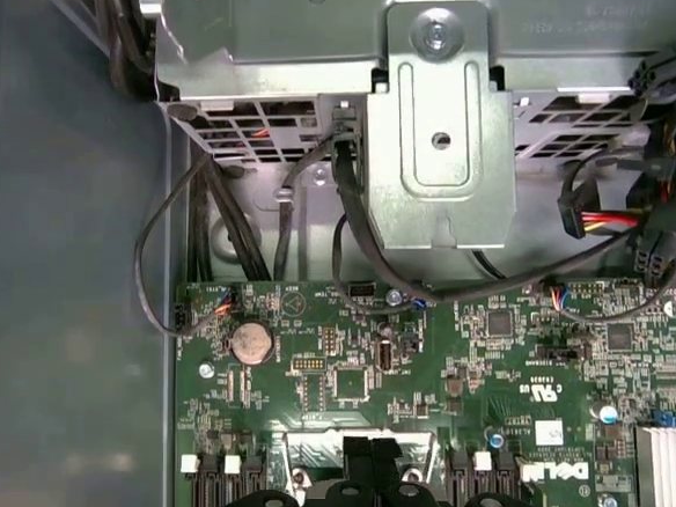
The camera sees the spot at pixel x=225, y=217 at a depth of 24.0 cm.
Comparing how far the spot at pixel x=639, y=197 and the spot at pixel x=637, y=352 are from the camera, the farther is the spot at pixel x=637, y=352.
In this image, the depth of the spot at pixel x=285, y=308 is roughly 23.0 cm.
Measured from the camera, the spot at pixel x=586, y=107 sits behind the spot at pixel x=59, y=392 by 3.4 cm.
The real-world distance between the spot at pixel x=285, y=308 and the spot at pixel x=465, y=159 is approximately 11.9 cm.
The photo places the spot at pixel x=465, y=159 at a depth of 15.1 cm.
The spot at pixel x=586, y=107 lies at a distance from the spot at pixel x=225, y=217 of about 17.0 cm.
